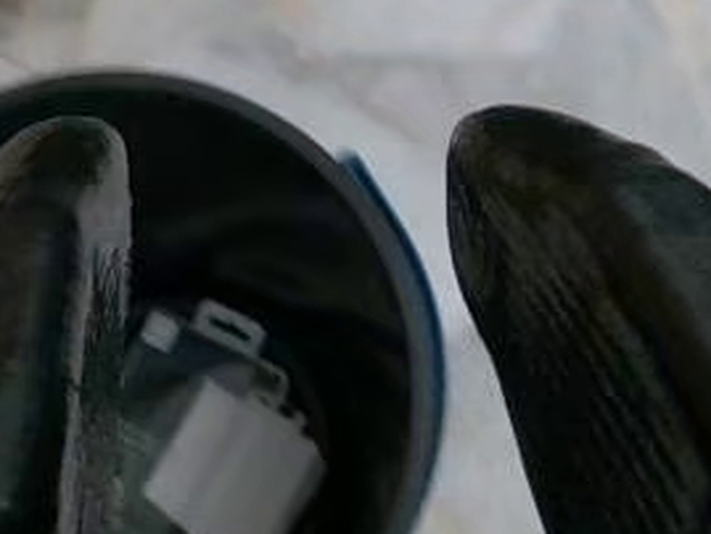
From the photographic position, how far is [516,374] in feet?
0.296

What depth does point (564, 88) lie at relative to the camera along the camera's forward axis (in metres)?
0.830

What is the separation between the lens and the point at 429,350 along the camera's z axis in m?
0.490

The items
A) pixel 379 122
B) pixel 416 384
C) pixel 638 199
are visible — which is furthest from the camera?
pixel 379 122

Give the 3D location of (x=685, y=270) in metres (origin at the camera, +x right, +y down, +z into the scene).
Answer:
(0.019, 0.000, 0.068)

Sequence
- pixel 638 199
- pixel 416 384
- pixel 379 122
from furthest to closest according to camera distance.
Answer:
1. pixel 379 122
2. pixel 416 384
3. pixel 638 199

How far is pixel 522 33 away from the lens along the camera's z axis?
84.2 centimetres

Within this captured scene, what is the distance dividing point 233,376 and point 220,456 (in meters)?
0.053

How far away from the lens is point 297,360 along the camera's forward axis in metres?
0.731

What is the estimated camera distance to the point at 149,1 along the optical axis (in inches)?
33.35

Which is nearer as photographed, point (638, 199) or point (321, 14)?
point (638, 199)

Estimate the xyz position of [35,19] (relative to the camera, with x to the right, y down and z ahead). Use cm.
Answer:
(-26.2, -20.2, 84.2)

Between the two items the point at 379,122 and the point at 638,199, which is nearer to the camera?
the point at 638,199

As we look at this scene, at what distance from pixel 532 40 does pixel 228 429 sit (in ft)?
1.226

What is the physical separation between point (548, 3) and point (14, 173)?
2.677 feet

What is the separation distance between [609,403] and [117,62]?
803 millimetres

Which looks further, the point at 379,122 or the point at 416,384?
the point at 379,122

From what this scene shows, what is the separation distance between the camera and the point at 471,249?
0.095 metres

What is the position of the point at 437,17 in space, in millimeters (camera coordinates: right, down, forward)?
(63, -196, 845)

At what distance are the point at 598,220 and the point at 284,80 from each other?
77.2 cm

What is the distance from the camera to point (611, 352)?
71 millimetres

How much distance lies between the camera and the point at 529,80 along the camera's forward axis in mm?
831

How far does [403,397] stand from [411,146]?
0.350m
